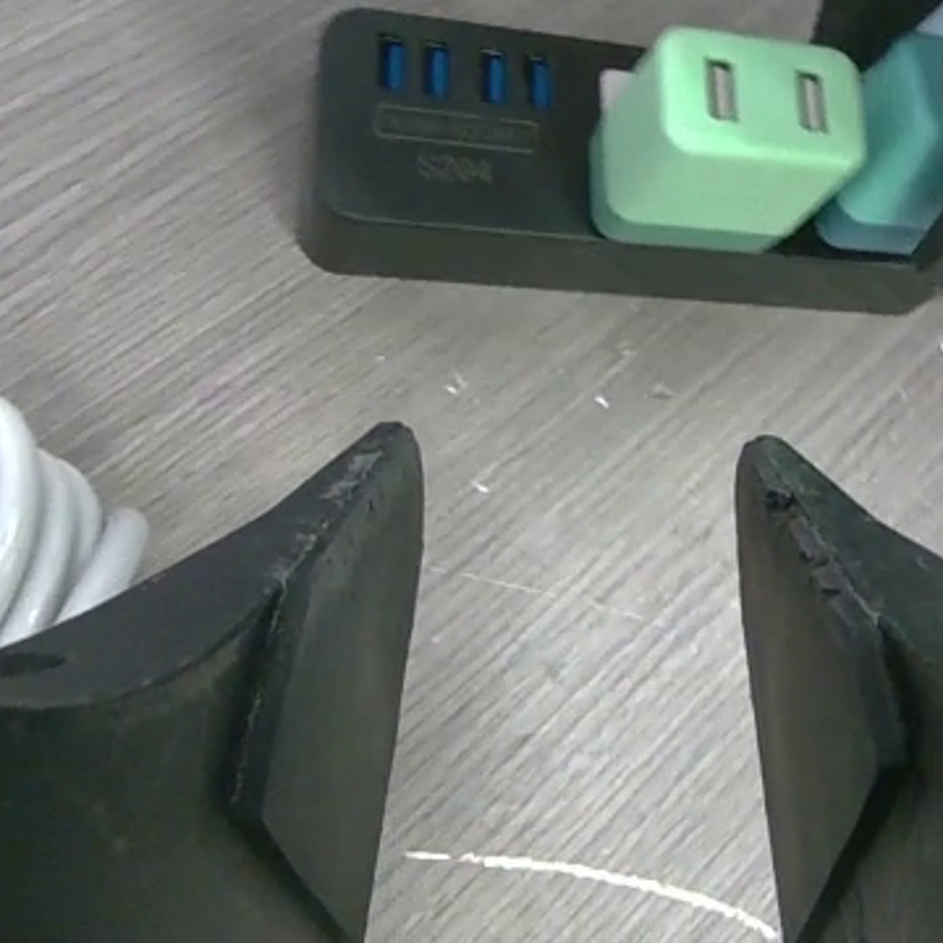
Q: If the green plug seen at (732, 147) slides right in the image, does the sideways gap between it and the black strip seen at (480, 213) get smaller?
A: no
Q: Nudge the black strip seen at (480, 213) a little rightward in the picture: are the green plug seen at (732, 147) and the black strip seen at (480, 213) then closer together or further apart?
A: closer together
